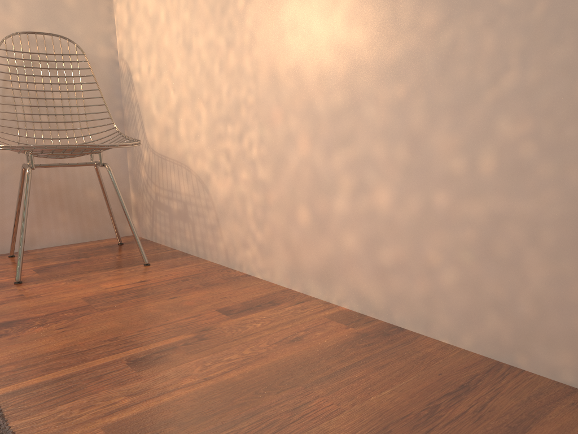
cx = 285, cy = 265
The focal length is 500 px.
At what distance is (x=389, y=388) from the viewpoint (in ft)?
3.30

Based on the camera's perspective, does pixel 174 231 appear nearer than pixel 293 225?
No

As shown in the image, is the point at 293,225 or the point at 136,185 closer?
the point at 293,225

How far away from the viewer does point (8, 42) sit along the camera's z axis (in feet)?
6.62

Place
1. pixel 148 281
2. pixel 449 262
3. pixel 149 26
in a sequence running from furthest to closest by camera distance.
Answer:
pixel 149 26
pixel 148 281
pixel 449 262

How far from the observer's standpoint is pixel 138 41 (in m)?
2.14

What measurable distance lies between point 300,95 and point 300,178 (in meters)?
0.24

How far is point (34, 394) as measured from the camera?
99cm

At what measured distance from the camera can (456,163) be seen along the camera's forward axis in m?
1.11

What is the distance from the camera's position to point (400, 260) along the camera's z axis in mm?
1278

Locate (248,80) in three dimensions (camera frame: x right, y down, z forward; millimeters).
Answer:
(-121, -600, 1619)

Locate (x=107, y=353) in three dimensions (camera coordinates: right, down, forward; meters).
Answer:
(-0.42, 0.21, 1.18)

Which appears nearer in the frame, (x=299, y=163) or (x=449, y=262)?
(x=449, y=262)

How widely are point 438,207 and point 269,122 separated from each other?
0.66 metres

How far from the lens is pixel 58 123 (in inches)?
86.5

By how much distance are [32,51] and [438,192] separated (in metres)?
1.83

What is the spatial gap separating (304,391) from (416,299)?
430 mm

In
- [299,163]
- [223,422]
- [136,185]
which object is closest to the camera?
[223,422]

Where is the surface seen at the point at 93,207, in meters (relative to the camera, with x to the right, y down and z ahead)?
(-0.91, -0.27, 2.37)

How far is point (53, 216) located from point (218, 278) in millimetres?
987

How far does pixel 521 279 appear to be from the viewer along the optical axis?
1047mm

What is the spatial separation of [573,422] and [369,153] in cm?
76

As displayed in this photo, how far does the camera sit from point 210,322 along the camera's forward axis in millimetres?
1362
